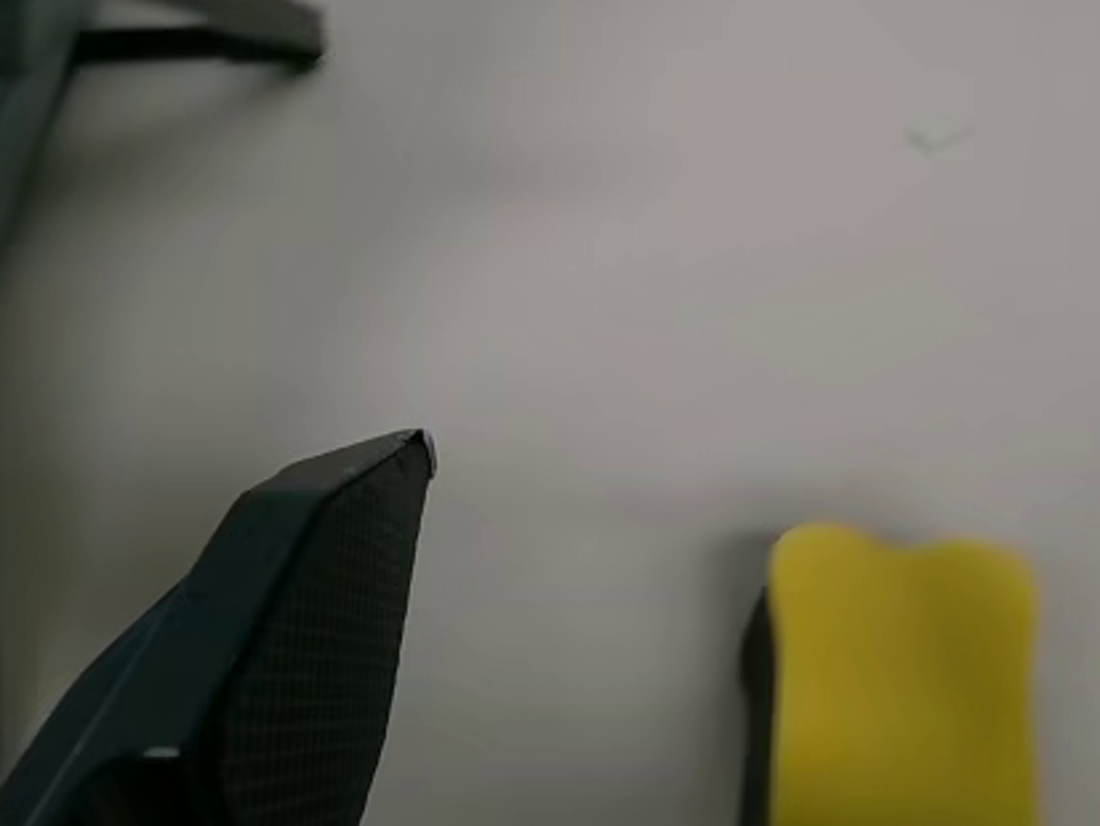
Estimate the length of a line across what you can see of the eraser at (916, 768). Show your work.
True span ≈ 3.5 cm
Endpoints: (747, 768), (1037, 768)
Span in the image = 1037 − 747 = 290 px
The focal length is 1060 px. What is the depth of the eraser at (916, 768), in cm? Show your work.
Depth = focal length × true span / span in the image = 1060 × 3.5 / 290 = 12.8 cm
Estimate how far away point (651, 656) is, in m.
0.137
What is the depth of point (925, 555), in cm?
13.1
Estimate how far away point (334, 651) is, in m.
0.076
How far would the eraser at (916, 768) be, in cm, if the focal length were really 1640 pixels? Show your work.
Depth = focal length × true span / span in the image = 1640 × 3.5 / 290 = 19.8 cm
